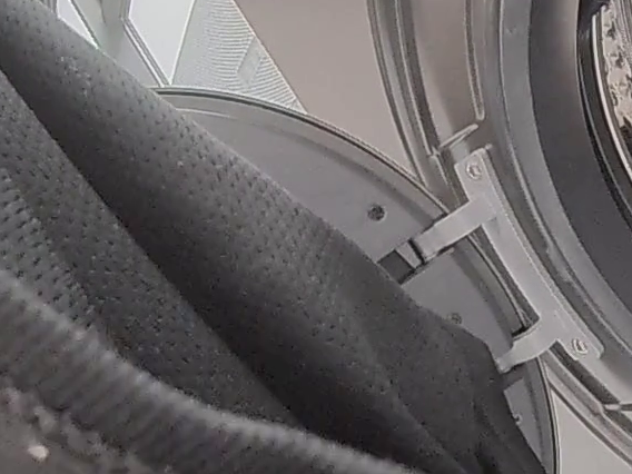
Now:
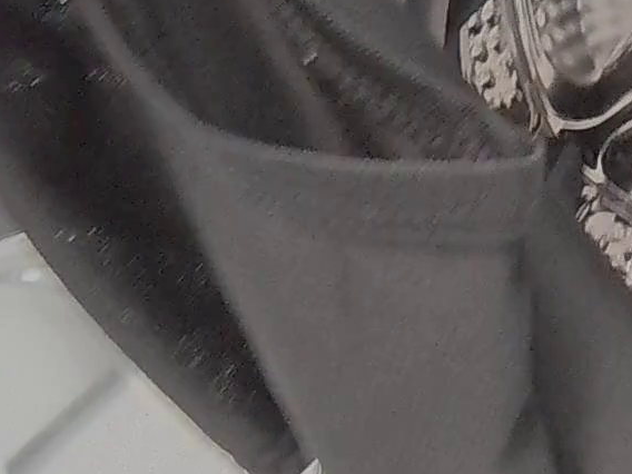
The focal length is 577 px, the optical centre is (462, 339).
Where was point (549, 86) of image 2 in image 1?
out of view
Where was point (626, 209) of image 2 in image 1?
out of view
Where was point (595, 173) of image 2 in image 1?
out of view
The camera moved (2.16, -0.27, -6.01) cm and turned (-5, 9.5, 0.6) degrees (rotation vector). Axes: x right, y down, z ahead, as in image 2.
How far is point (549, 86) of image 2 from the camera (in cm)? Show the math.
In image 1: out of view, so can't triangulate
Depth ≈ 56.2 cm
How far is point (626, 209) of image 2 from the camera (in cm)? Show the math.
In image 1: out of view, so can't triangulate
Depth ≈ 58.2 cm
